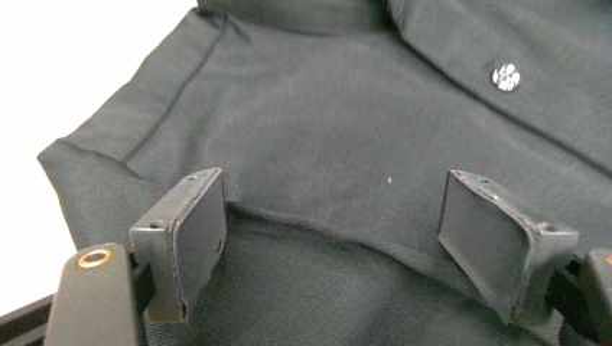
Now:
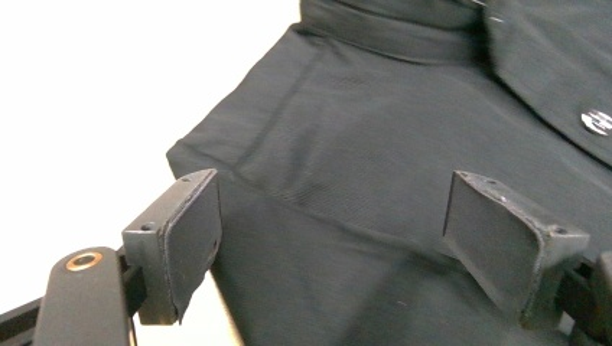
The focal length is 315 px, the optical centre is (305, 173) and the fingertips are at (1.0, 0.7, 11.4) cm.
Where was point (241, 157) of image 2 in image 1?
[130, 150]
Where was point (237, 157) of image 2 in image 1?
[126, 151]
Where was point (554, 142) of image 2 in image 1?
[469, 104]
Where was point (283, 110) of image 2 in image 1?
[180, 97]
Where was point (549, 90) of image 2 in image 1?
[456, 48]
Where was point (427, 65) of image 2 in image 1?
[332, 35]
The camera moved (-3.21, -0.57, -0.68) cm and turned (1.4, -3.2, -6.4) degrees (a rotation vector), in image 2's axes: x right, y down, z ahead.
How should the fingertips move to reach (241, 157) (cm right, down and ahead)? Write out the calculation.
Same point in image 1: (130, 150)
Lens distortion: small
Without the rotation = (130, 150) rotated by (-1.4, 3.2, 6.4) degrees = (156, 140)
Shift in x = 156 − 241 = -85 px
Pixels from centre = 156 − 305 = -149 px
Depth = (focal length × move right − pixels from centre × move ahead) / shift = (315 × (-3.21) − (-149) × (-0.68)) / (-85) = (-1011.15 − 101.32) / (-85) = -1112.47 / (-85) = 13.1 cm
Right of the camera = (x − centre x) × depth / focal length = (241 − 305) × 13.1 / 315 = -2.7 cm
Down from the camera = (y − centre y) × depth / focal length = (157 − 173) × 13.1 / 315 = -0.7 cm
From the fingertips = (right, down, depth) − fingertips = (-2.7, -0.7, 13.1) − (1.0, 0.7, 11.4) = (-3.7, -1.4, 1.7) cm
If I closed now, would that point be between the fingertips? no
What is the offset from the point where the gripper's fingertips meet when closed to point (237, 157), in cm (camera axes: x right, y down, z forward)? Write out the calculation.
Same point in image 1: (126, 151)
Lens distortion: small
Without the rotation = (126, 151) rotated by (-1.4, 3.2, 6.4) degrees = (152, 141)
Shift in x = 152 − 237 = -85 px
Pixels from centre = 152 − 305 = -153 px
Depth = (focal length × move right − pixels from centre × move ahead) / shift = (315 × (-3.21) − (-153) × (-0.68)) / (-85) = (-1011.15 − 104.04) / (-85) = -1115.19 / (-85) = 13.1 cm
Right of the camera = (x − centre x) × depth / focal length = (237 − 305) × 13.1 / 315 = -2.8 cm
Down from the camera = (y − centre y) × depth / focal length = (157 − 173) × 13.1 / 315 = -0.7 cm
From the fingertips = (right, down, depth) − fingertips = (-2.8, -0.7, 13.1) − (1.0, 0.7, 11.4) = (-3.8, -1.4, 1.7) cm
If I closed now, would that point be between the fingertips? no
